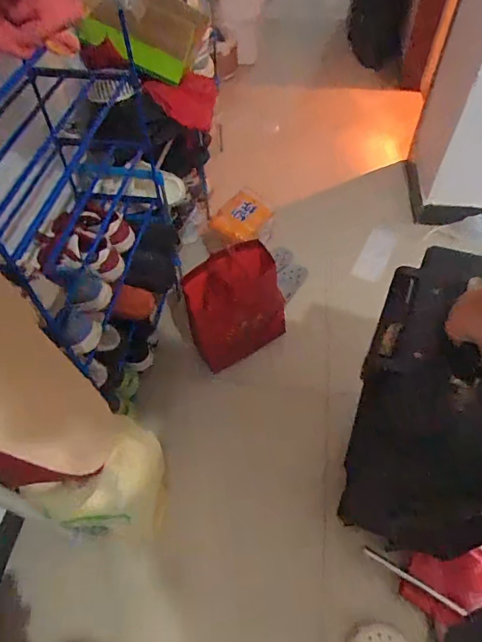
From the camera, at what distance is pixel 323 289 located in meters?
1.725

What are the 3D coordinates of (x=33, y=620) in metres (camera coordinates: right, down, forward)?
(-0.496, 0.715, 1.064)

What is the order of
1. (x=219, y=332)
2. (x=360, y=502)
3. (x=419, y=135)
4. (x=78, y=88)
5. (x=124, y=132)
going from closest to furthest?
(x=78, y=88)
(x=360, y=502)
(x=124, y=132)
(x=219, y=332)
(x=419, y=135)

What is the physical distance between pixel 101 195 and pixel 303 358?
0.862m

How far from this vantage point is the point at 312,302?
5.603 feet

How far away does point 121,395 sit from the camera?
4.093 feet

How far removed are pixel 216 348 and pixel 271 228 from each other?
0.535 m

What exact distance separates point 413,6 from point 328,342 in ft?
4.028

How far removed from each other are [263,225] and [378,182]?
0.570m

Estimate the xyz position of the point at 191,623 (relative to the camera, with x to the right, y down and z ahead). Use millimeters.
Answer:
(-122, 741, 1098)

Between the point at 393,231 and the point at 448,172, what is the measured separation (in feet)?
0.931

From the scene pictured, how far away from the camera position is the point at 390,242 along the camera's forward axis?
1.751 metres

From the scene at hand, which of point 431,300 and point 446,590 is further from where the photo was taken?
point 446,590

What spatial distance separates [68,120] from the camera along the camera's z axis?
1.078m

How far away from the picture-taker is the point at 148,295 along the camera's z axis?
1.221 meters

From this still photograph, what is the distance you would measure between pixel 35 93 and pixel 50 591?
47.32 inches

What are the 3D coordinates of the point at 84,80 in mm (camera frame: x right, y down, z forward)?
(-366, -562, 991)

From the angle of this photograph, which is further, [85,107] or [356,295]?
[356,295]

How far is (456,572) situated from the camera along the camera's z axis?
1.038 m

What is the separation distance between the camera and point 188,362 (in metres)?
1.390

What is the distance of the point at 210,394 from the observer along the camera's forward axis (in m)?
1.460

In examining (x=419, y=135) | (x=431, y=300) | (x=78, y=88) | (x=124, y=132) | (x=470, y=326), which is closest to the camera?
(x=470, y=326)

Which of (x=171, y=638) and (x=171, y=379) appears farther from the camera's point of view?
(x=171, y=379)
